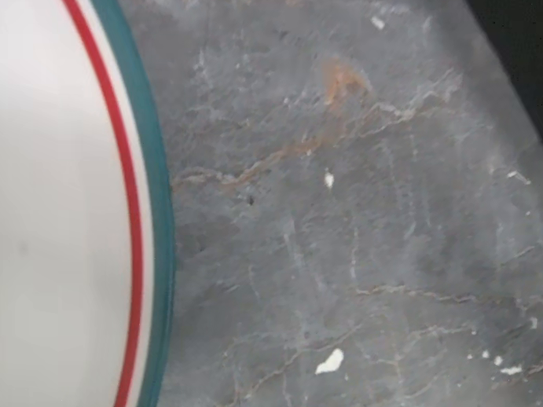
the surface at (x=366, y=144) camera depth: 178 millimeters.
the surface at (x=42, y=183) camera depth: 112 millimeters.
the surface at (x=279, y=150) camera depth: 158 millimeters.
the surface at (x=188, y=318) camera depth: 139 millimeters.
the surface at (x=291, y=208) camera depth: 160 millimeters.
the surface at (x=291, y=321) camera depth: 158 millimeters.
